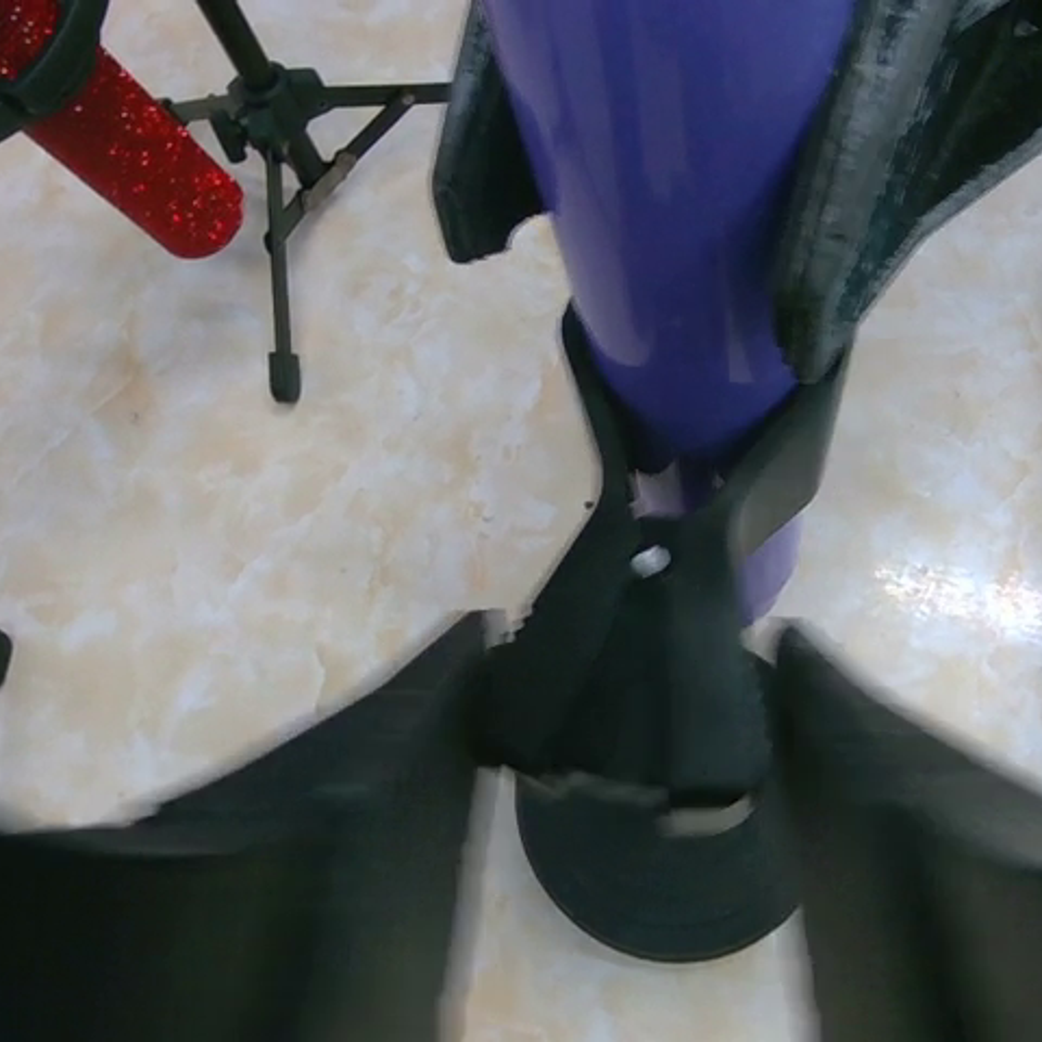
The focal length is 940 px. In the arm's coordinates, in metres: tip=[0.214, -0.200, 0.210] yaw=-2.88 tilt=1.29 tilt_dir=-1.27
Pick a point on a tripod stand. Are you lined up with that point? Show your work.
Tripod stand: pixel (259, 118)
Spot straight below the gripper: (623, 643)
Offset right in the image ≈ -0.171 m
Offset up in the image ≈ 0.269 m
Image right, in the arm's axes = (cos(yaw), sin(yaw)) = (cos(-2.88), sin(-2.88)) = (-0.966, -0.259)
Image up, in the arm's axes = (-sin(yaw), cos(yaw)) = (0.259, -0.966)
Move = offset right · image right + offset up · image up = -0.171 · (-0.966, -0.259) + 0.269 · (0.259, -0.966) = (0.235, -0.216) m
Target = tip + move = (0.214, -0.200) + (0.235, -0.216) = (0.449, -0.416) m
Distance to move = √(0.235² + (-0.216)²) = 0.319 m
Lined up (within 0.02 m)? 0.319 ≥ 0.02, so no
